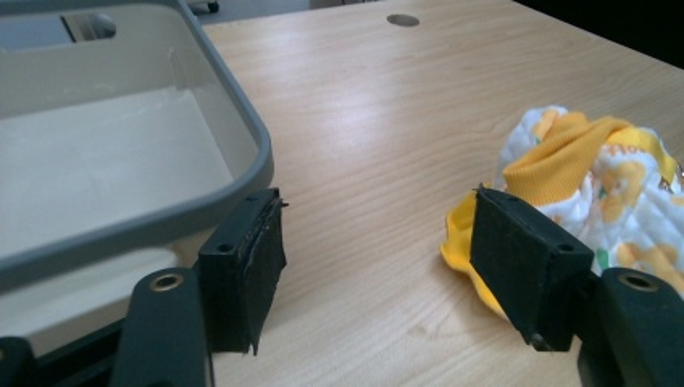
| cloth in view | yes |
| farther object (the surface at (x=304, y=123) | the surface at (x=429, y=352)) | the surface at (x=304, y=123) |
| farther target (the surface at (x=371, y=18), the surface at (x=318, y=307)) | the surface at (x=371, y=18) |
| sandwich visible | no |
